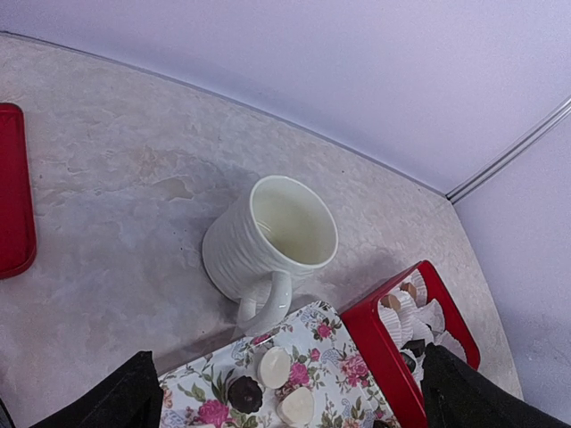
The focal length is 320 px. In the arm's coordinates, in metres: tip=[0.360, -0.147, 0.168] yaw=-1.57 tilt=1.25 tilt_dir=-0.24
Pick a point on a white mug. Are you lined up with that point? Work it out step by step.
White mug: pixel (246, 240)
Going straight down, the gripper lands at: (169, 402)
Gap right in the picture ≈ 0.023 m
Gap up in the picture ≈ 0.115 m
Picture right, in the arm's axes = (cos(yaw), sin(yaw)) = (cos(-1.57), sin(-1.57)) = (0.001, -1.000)
Picture up, in the arm's axes = (-sin(yaw), cos(yaw)) = (1.000, 0.001)
Move = gap right × picture right + gap up × picture up = 0.023 × (0.001, -1.000) + 0.115 × (1.000, 0.001) = (0.115, -0.023) m
Target = tip + move = (0.360, -0.147) + (0.115, -0.023) = (0.475, -0.170) m
Length of the move = √(0.115² + (-0.023)²) = 0.117 m
Lined up (within 0.02 m)? 0.117 ≥ 0.02, so no
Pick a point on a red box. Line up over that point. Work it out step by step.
Red box: pixel (361, 320)
Going straight down, the gripper lands at: (169, 402)
Gap right in the picture ≈ 0.173 m
Gap up in the picture ≈ 0.093 m
Picture right, in the arm's axes = (cos(yaw), sin(yaw)) = (cos(-1.57), sin(-1.57)) = (0.001, -1.000)
Picture up, in the arm's axes = (-sin(yaw), cos(yaw)) = (1.000, 0.001)
Move = gap right × picture right + gap up × picture up = 0.173 × (0.001, -1.000) + 0.093 × (1.000, 0.001) = (0.093, -0.173) m
Target = tip + move = (0.360, -0.147) + (0.093, -0.173) = (0.453, -0.320) m
Length of the move = √(0.093² + (-0.173)²) = 0.196 m
Lined up before moving (within 0.02 m)? 0.196 ≥ 0.02, so no
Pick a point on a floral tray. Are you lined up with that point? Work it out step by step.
Floral tray: pixel (327, 365)
Going straight down, the gripper lands at: (169, 402)
Gap right in the picture ≈ 0.154 m
Gap up in the picture ≈ 0.052 m
Picture right, in the arm's axes = (cos(yaw), sin(yaw)) = (cos(-1.57), sin(-1.57)) = (0.001, -1.000)
Picture up, in the arm's axes = (-sin(yaw), cos(yaw)) = (1.000, 0.001)
Move = gap right × picture right + gap up × picture up = 0.154 × (0.001, -1.000) + 0.052 × (1.000, 0.001) = (0.052, -0.154) m
Target = tip + move = (0.360, -0.147) + (0.052, -0.154) = (0.412, -0.301) m
Length of the move = √(0.052² + (-0.154)²) = 0.163 m
Lined up (within 0.02 m)? 0.163 ≥ 0.02, so no
